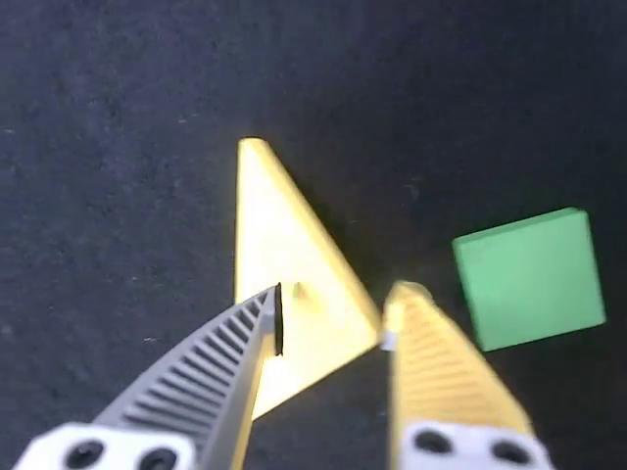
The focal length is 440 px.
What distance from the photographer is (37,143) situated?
12.8 cm

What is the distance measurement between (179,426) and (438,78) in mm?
98

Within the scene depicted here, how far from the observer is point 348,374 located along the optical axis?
138 mm

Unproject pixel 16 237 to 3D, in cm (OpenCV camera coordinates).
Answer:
(-8.7, 0.2, 13.6)

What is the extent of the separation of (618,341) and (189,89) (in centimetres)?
13.9

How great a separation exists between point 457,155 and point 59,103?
109 millimetres

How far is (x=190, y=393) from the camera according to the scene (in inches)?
3.44

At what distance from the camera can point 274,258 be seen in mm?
127

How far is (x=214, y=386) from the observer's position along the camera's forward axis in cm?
8.9

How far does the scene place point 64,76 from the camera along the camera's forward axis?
0.122m

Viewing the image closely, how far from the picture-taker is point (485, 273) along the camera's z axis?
122 mm

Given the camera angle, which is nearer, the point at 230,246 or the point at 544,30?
the point at 544,30

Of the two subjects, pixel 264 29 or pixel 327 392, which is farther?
pixel 327 392

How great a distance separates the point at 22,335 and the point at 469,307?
0.141m

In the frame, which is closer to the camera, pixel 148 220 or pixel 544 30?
pixel 544 30

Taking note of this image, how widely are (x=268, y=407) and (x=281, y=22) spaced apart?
11.4 cm

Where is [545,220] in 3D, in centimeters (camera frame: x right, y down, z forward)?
(6.4, -0.2, 11.8)

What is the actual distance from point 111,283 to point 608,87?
0.481ft

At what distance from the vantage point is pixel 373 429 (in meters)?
0.142

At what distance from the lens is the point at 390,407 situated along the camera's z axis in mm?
139

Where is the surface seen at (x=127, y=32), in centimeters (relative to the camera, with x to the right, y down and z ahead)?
(-4.6, -5.2, 11.7)
